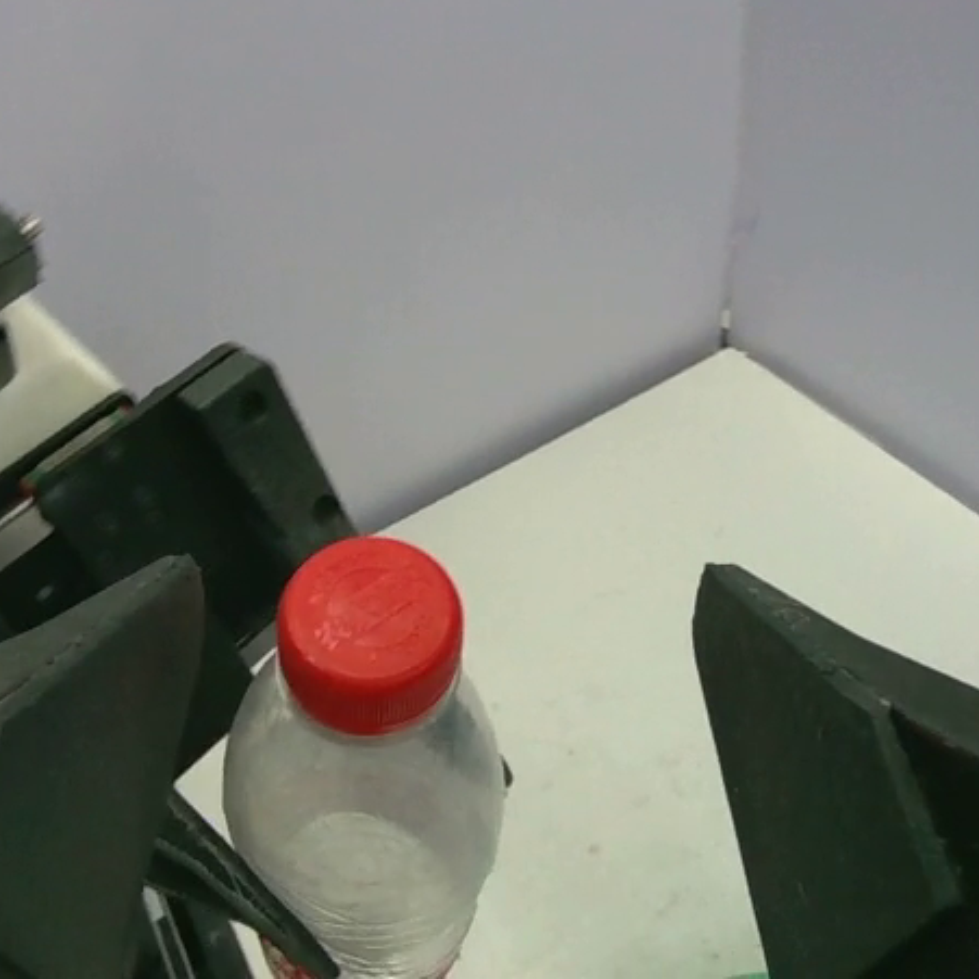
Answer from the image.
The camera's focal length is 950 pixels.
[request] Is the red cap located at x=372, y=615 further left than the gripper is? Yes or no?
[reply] yes
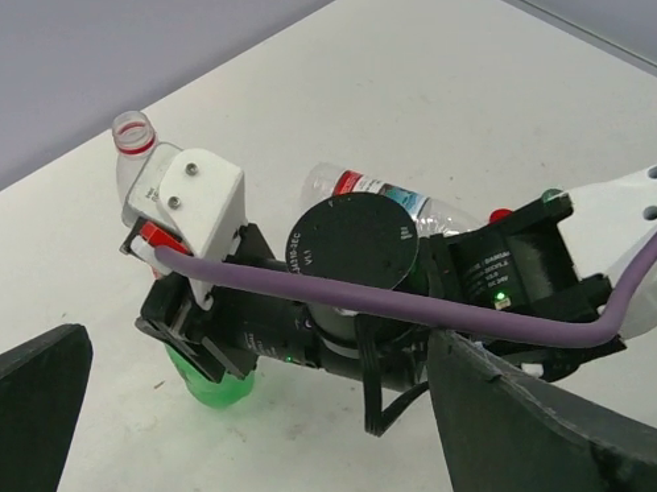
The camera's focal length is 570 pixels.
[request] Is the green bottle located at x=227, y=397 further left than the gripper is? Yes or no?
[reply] yes
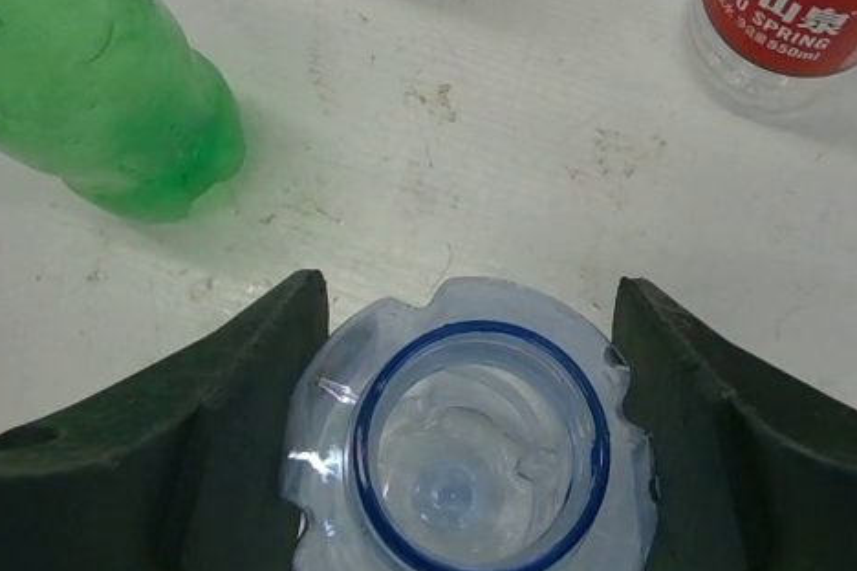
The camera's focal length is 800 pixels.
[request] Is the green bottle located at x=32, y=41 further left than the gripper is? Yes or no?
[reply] yes
